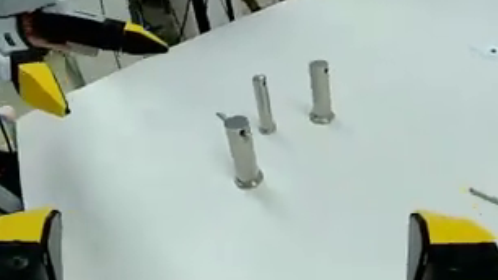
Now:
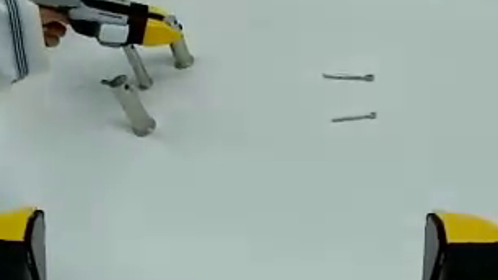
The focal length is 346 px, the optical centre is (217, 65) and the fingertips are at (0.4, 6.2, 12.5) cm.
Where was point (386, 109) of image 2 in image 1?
out of view
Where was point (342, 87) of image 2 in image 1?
[483, 207]
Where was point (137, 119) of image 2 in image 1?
[243, 168]
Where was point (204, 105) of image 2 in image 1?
[325, 173]
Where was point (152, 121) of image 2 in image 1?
[259, 174]
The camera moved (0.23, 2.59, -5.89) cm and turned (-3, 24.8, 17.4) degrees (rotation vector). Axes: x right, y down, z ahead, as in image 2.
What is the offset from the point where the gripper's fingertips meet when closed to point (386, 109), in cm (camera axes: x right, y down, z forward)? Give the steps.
In image 1: out of view, so can't triangulate
Depth ~ 28.3 cm
Right of the camera ~ 15.1 cm
Down from the camera ~ 4.0 cm
Offset = (right, down, depth) - fingertips = (15.1, 4.0, 28.3) - (0.4, 6.2, 12.5) = (14.7, -2.2, 15.8) cm
Between the fingers? no
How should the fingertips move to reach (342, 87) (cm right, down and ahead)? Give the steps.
In image 1: (483, 207)
Lens distortion: too large to triangulate
Depth ~ 32.2 cm
Right of the camera ~ 12.1 cm
Down from the camera ~ 2.1 cm
Offset = (right, down, depth) - fingertips = (12.1, 2.1, 32.2) - (0.4, 6.2, 12.5) = (11.7, -4.1, 19.7) cm
Between the fingers? no
